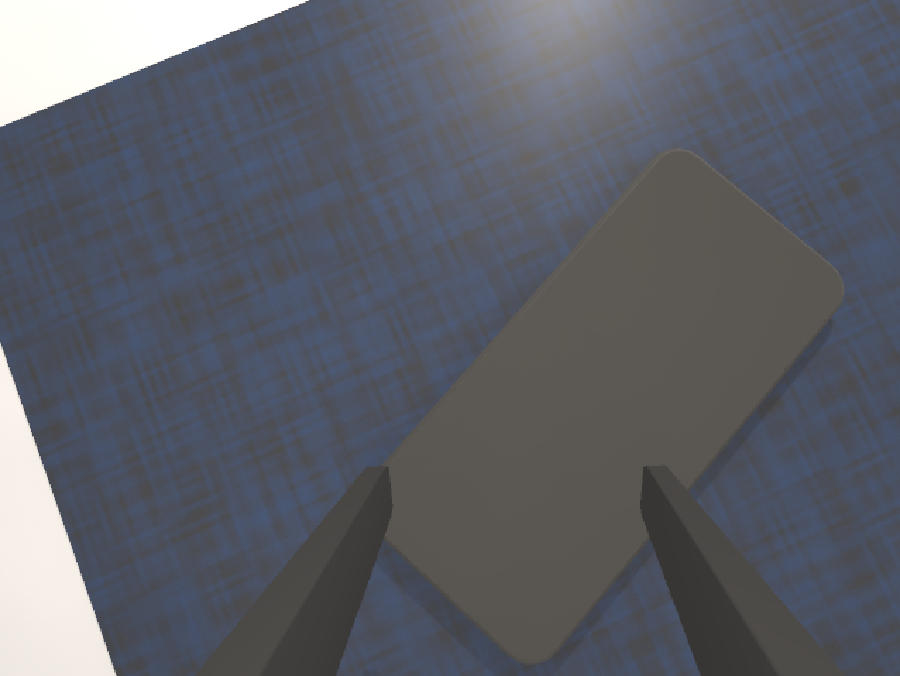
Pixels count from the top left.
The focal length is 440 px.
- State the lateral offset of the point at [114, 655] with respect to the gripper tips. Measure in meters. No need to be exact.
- left by 0.13 m
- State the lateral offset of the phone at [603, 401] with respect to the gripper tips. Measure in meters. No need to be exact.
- right by 0.03 m
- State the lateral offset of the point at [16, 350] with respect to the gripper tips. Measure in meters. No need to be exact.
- left by 0.17 m
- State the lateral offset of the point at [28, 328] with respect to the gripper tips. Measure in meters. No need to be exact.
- left by 0.16 m
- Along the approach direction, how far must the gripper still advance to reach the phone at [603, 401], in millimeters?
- 36 mm
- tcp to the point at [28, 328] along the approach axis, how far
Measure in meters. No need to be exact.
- 0.05 m
